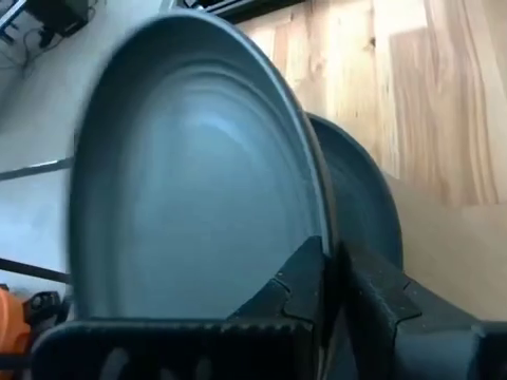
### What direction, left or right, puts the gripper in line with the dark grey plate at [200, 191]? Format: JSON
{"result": "left"}

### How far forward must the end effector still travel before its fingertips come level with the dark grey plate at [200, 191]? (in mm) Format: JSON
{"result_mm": 28}

